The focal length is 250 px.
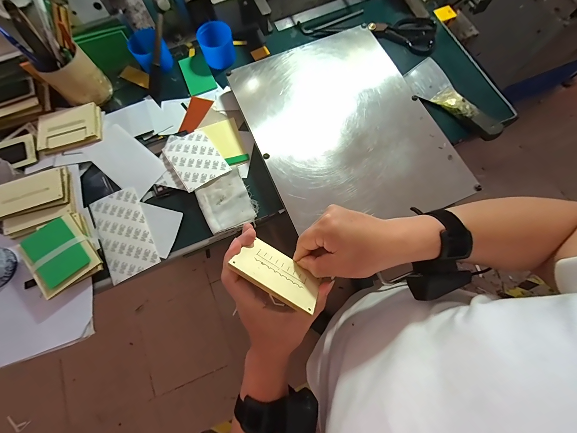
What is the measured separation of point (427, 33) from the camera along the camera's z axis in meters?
0.51

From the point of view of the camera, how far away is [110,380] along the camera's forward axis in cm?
119.8

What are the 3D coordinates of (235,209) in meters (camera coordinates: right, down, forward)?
(-0.089, -0.012, 0.420)

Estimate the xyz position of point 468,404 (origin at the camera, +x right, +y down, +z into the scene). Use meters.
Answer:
(0.128, 0.133, 0.178)

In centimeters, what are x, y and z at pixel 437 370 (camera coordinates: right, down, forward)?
(12.4, 12.8, 20.9)

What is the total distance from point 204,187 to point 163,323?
1086 millimetres

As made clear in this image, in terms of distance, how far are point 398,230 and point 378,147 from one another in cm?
19.4

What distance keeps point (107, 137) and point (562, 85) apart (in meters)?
2.28

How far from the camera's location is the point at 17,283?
0.38 meters

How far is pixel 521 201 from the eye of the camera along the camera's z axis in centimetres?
29.0

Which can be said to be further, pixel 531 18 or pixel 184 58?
pixel 531 18

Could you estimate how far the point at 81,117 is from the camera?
458 millimetres

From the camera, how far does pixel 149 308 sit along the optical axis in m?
1.24

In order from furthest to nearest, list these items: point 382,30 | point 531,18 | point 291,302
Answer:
point 531,18
point 382,30
point 291,302

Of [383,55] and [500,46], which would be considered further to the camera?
[500,46]

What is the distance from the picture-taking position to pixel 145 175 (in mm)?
434

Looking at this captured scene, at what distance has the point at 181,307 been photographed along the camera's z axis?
1.22 metres

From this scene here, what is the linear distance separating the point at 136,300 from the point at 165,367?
0.35 metres

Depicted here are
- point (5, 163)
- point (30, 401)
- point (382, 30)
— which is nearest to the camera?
point (5, 163)

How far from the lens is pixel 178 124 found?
18.67 inches

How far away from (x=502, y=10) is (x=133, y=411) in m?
2.42

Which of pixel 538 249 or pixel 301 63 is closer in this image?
pixel 538 249

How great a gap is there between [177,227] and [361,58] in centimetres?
44.6
